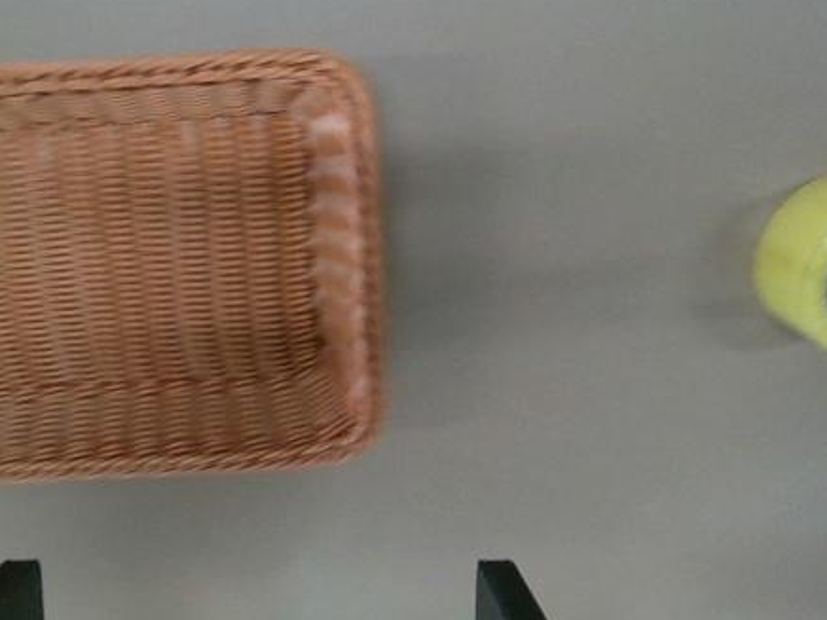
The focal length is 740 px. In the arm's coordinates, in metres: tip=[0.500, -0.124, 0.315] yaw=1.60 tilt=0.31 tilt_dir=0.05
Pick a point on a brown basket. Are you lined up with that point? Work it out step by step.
Brown basket: at (63, 270)
Where the gripper would land: (285, 203)
Offset right in the picture ≈ -0.140 m
Offset up in the picture ≈ -0.039 m
Picture right, in the arm's axes = (cos(yaw), sin(yaw)) = (cos(1.60), sin(1.60)) = (-0.029, 1.000)
Picture up, in the arm's axes = (-sin(yaw), cos(yaw)) = (-1.000, -0.029)
Move = offset right × picture right + offset up × picture up = -0.140 × (-0.029, 1.000) + (-0.039) × (-1.000, -0.029) = (0.043, -0.139) m
Target = tip + move = (0.500, -0.124) + (0.043, -0.139) = (0.543, -0.263) m
Length of the move = √(0.043² + (-0.139)²) = 0.145 m
Lined up (within 0.02 m)? 0.145 ≥ 0.02, so no
